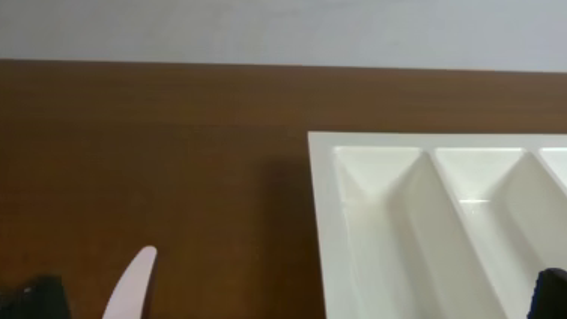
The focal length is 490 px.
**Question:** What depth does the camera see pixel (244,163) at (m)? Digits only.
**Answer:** 0.427

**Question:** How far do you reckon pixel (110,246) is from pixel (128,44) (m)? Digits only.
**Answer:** 0.328

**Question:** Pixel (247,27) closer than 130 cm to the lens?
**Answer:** yes

